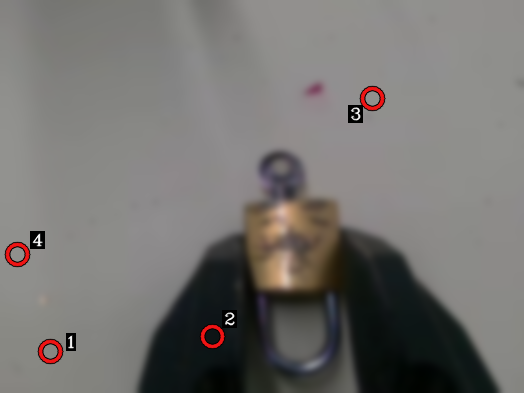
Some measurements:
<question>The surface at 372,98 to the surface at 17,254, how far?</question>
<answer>114 mm.</answer>
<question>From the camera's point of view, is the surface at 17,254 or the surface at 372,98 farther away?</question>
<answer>The surface at 372,98.</answer>
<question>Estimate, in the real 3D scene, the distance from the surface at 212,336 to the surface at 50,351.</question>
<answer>54 mm.</answer>
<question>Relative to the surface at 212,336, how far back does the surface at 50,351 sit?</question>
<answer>28 mm.</answer>
